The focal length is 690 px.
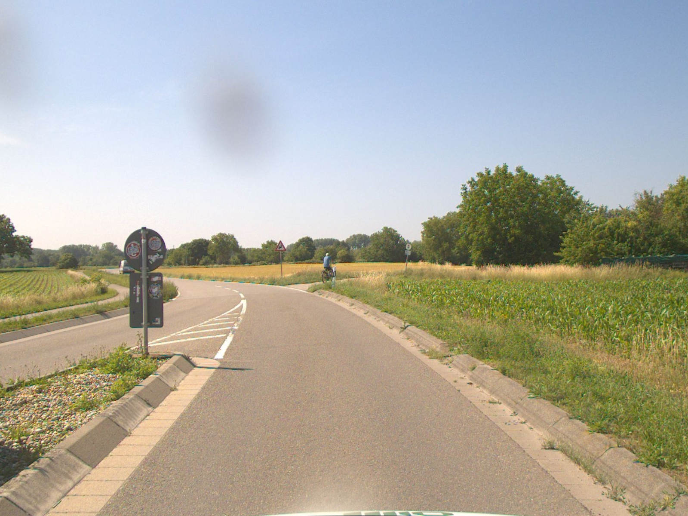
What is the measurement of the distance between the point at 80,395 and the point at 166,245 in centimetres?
308

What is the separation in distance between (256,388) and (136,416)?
1853 millimetres

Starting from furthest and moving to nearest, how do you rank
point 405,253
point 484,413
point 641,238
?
1. point 641,238
2. point 405,253
3. point 484,413

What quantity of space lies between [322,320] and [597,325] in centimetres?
639

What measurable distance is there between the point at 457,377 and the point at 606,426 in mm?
3431

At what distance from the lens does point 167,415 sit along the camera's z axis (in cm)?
679

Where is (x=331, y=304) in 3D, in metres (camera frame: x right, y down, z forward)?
(-0.42, 1.46, 22.84)

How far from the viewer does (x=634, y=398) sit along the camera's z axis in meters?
6.89

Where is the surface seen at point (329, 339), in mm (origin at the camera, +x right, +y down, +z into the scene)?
(-274, 1456, 12973)

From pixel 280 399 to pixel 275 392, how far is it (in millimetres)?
536

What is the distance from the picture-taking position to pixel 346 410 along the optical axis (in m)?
6.98

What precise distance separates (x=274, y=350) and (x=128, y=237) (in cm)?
314

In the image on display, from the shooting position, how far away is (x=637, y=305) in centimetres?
1777

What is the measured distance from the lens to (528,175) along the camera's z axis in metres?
69.2

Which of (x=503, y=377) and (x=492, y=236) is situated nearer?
(x=503, y=377)

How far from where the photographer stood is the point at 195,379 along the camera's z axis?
28.8 feet

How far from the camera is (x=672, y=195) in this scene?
6579cm

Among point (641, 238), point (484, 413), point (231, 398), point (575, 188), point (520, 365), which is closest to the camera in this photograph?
point (484, 413)

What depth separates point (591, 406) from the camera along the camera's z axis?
614cm

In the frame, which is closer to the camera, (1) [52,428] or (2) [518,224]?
(1) [52,428]

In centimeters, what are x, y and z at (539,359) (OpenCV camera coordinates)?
(244, 121, 861)

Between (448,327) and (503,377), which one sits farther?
(448,327)

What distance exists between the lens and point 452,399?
751cm
